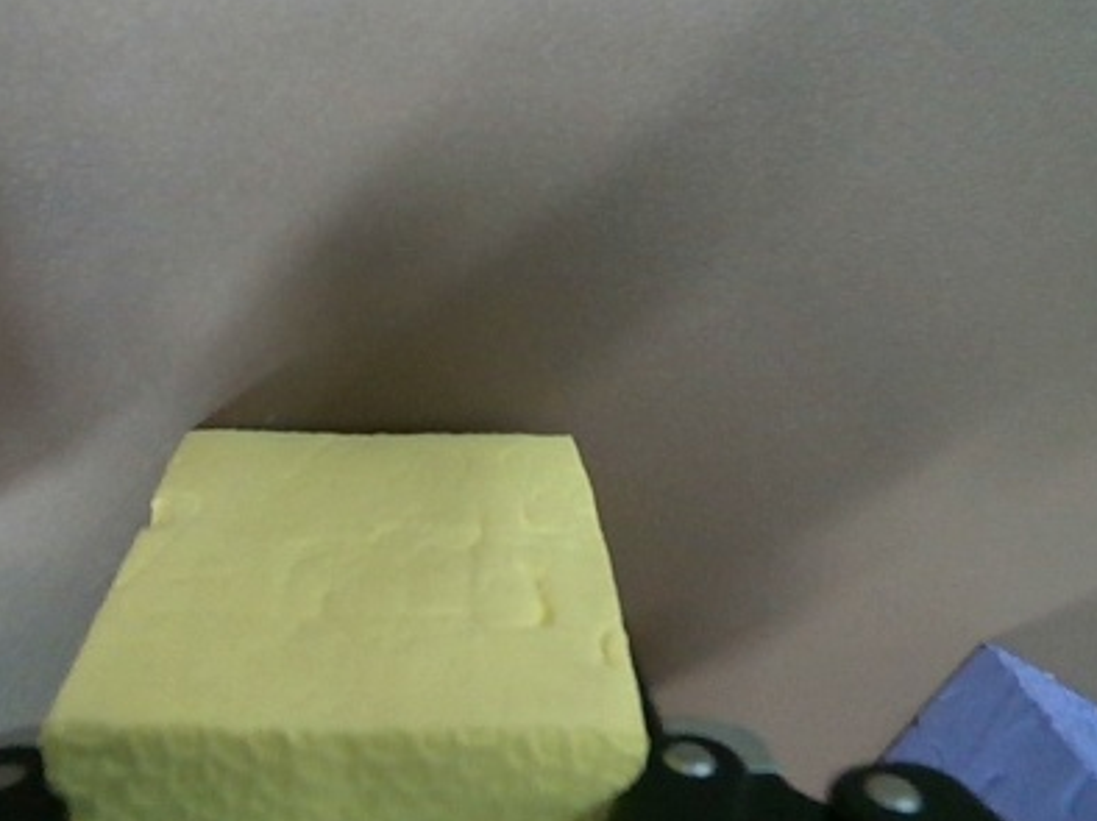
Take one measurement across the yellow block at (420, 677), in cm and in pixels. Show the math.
Physical size ≈ 5.8 cm
Opposite edges: (70, 677), (633, 677)
Size in the image = 633 − 70 = 563 px
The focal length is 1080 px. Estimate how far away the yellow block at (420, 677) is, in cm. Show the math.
Depth = focal length × physical size / size in the image = 1080 × 5.8 / 563 = 11.1 cm
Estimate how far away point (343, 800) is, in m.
0.11
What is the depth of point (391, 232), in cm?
15.2
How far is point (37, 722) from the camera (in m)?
0.17
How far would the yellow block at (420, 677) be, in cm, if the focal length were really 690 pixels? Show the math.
Depth = focal length × physical size / size in the image = 690 × 5.8 / 563 = 7.1 cm
